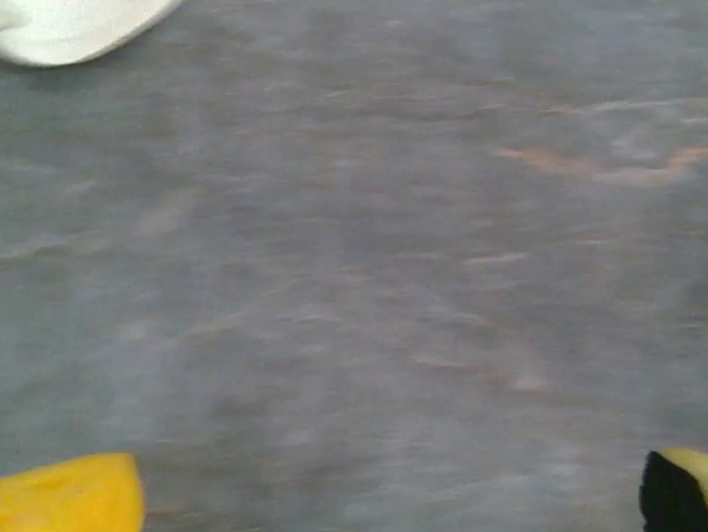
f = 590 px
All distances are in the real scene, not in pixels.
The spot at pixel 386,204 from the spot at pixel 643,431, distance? Around 14.4 cm.
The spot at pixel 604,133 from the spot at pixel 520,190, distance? Around 5.9 cm.
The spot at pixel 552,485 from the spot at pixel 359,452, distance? Around 7.9 cm.
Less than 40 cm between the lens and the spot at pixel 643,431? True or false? True.
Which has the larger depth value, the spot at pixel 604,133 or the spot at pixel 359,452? The spot at pixel 604,133.
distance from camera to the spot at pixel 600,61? Around 28.8 cm.
